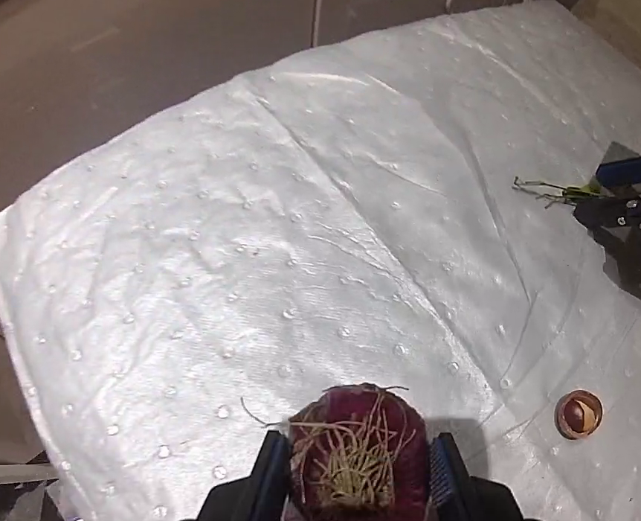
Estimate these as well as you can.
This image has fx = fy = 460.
Tell me the distance between the spot at (602, 494) and the spot at (108, 283). [centimeters] Just the number. 28.3
How far are the spot at (196, 82) and the spot at (140, 400) from each other, in centimeters? Just the number. 29.6
Does the camera see the spot at (108, 283) at a greater distance than the spot at (395, 423)? Reply YES or NO. YES.
How far is the spot at (602, 494) from me, looking through this camera, in centimeters? Just the number. 17.9
At what distance from the camera does the spot at (73, 131) appear, in centimeters? Just the number. 33.9
The spot at (519, 241) is it farther from camera than the spot at (196, 82)? Reply YES or NO. NO.
Estimate how far from the lens the spot at (140, 400) is. [centimeters] Just the number. 19.8
